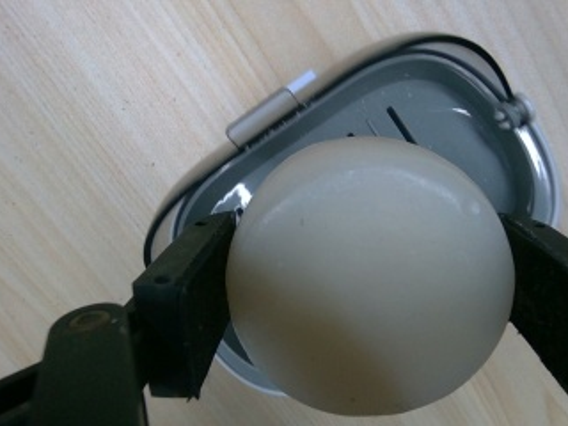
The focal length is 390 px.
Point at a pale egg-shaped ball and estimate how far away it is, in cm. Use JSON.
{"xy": [368, 274], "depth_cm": 7.7}
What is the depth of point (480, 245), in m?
0.078
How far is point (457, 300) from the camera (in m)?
0.079
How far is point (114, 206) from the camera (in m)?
0.171
